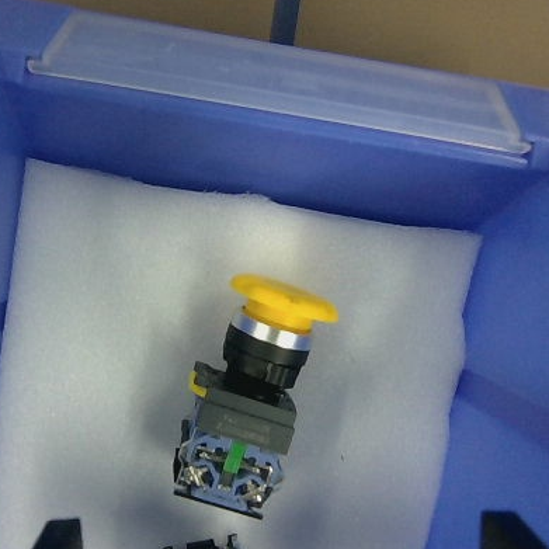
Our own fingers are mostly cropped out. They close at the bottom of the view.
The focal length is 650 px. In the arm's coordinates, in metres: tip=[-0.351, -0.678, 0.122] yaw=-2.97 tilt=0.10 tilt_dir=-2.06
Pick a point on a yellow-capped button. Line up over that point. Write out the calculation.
Yellow-capped button: pixel (260, 386)
Going straight down, the gripper lands at: (257, 467)
Error right in the picture ~ 0.002 m
Error up in the picture ~ 0.026 m
Picture right, in the arm's axes = (cos(yaw), sin(yaw)) = (cos(-2.97), sin(-2.97)) = (-0.985, -0.171)
Picture up, in the arm's axes = (-sin(yaw), cos(yaw)) = (0.171, -0.985)
Move = error right * picture right + error up * picture up = 0.002 * (-0.985, -0.171) + 0.026 * (0.171, -0.985) = (0.002, -0.026) m
Target = tip + move = (-0.351, -0.678) + (0.002, -0.026) = (-0.349, -0.704) m
Length of the move = sqrt(0.002**2 + (-0.026)**2) = 0.026 m
Already lined up (within 0.02 m)? 0.026 >= 0.02, so no
